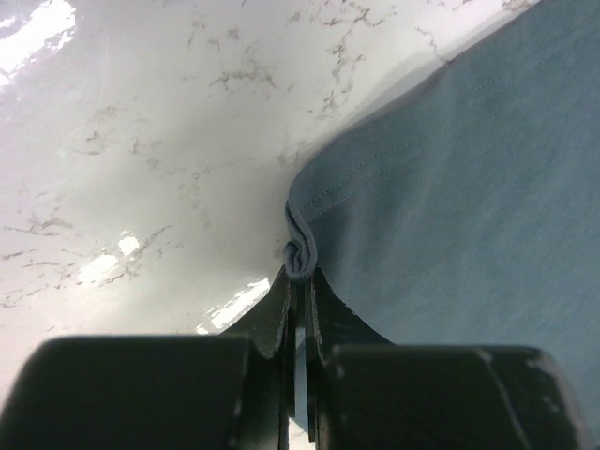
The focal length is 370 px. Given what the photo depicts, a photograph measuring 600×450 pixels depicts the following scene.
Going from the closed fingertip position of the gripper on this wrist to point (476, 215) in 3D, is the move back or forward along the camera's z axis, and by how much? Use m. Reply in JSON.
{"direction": "forward", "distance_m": 0.027}

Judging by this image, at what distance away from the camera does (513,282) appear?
215mm

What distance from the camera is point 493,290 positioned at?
0.211 m

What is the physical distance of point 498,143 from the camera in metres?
0.160

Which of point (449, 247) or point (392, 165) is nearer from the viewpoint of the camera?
point (392, 165)

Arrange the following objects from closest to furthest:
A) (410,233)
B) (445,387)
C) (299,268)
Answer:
(445,387) < (299,268) < (410,233)

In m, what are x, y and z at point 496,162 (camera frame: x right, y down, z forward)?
(0.087, -0.029, 0.165)

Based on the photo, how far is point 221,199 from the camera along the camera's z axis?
0.127 meters

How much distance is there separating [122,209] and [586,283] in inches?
11.25

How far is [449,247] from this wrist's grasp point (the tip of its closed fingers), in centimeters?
7.9

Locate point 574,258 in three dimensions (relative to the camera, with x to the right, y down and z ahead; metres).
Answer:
(0.168, 0.020, 0.227)

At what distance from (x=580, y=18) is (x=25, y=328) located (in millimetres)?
236

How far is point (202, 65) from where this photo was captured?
0.105m

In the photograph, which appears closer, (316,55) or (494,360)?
(494,360)

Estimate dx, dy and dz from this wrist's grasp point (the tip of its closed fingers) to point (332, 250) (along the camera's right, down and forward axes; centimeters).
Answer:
(1.3, -0.9, 0.4)

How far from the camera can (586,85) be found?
16.2cm

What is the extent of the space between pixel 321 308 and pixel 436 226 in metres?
0.095

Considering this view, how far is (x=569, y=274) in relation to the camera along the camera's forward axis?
233 mm

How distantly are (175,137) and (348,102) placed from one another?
5.9cm

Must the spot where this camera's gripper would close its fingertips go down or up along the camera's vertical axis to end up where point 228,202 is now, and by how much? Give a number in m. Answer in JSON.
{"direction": "up", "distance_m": 0.027}

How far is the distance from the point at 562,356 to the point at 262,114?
307mm

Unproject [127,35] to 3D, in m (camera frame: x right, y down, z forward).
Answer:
(-0.047, -0.050, 0.096)

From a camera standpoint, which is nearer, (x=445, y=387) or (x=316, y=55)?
(x=445, y=387)

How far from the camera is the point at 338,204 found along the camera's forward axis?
14.4cm

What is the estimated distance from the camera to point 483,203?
0.175 m

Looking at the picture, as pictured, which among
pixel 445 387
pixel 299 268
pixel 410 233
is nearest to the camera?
pixel 445 387

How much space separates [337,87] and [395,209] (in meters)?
0.058
